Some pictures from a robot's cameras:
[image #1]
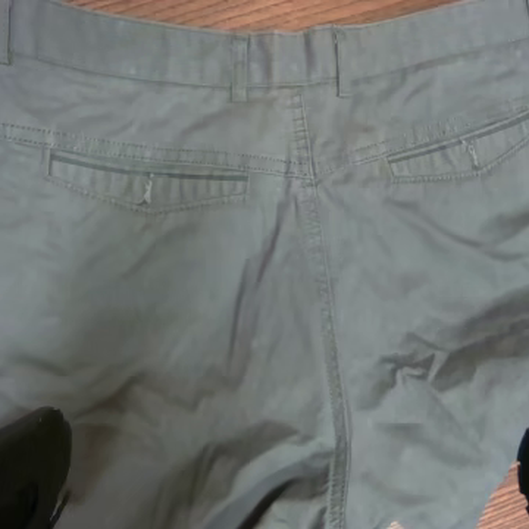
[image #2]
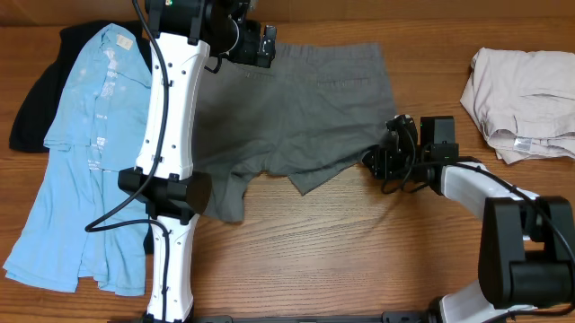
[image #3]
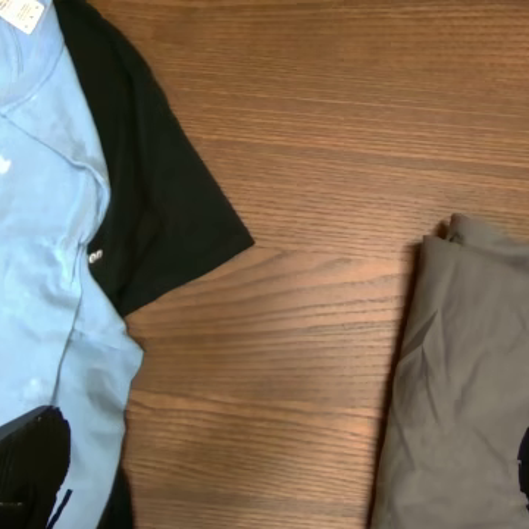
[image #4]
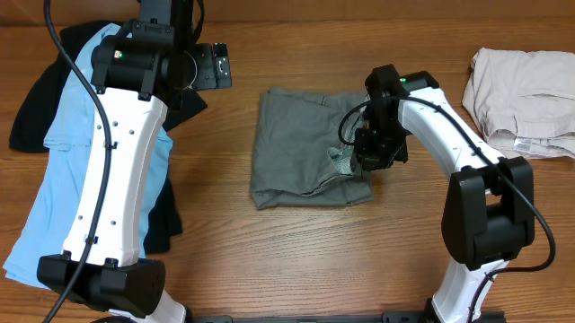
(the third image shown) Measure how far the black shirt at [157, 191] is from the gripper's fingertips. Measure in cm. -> 33.0 cm.
